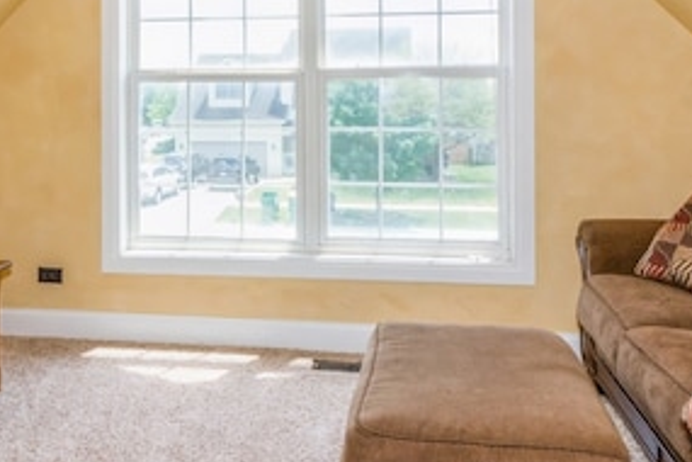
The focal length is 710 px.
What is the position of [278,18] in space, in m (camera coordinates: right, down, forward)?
(-0.34, -1.05, 3.38)

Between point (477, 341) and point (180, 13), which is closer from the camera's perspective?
point (477, 341)

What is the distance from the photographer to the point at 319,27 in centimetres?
335

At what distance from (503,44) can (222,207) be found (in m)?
1.58

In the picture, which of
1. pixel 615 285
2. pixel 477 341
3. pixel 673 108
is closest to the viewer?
pixel 477 341

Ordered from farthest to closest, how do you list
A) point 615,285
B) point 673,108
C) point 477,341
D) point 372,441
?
1. point 673,108
2. point 615,285
3. point 477,341
4. point 372,441

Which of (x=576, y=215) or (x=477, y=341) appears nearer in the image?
(x=477, y=341)

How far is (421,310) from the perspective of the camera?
3.44 m

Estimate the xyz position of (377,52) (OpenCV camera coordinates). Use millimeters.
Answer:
(147, -873, 3376)

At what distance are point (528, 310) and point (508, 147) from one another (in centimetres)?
75

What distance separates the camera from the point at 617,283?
273cm

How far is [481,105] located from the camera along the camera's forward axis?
11.1 ft

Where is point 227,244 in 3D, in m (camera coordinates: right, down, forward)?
(-0.60, 0.05, 3.58)

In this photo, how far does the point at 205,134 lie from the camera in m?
3.52

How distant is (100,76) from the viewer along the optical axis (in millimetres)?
3401

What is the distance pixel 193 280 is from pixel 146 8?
54.6 inches

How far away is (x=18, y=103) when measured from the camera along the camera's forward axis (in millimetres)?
3458

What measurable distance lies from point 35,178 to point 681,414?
2.99 metres

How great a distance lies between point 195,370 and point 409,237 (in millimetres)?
1161

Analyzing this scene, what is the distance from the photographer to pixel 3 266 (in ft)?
9.24

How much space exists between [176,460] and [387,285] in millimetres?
1339

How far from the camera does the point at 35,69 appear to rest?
11.2 ft

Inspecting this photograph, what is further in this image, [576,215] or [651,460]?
[576,215]
